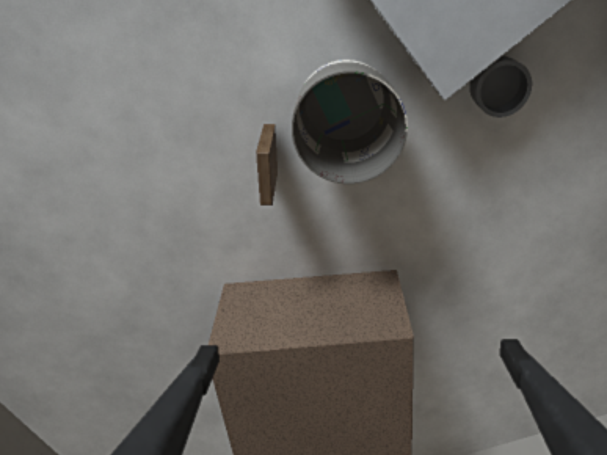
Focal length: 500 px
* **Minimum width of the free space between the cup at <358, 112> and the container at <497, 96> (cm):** 6.1 centimeters
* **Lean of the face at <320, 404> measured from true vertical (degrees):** 90°
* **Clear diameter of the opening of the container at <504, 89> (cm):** 3.4 centimeters
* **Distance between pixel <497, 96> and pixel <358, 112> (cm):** 10.7 centimeters
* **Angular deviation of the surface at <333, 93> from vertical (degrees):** 90°
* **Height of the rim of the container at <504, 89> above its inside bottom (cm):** 1.4 centimeters
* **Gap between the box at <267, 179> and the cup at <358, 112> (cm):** 1.9 centimeters
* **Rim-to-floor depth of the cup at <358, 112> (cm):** 6.6 centimeters
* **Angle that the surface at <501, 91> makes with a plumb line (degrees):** 90°
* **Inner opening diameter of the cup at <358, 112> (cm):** 7.2 centimeters
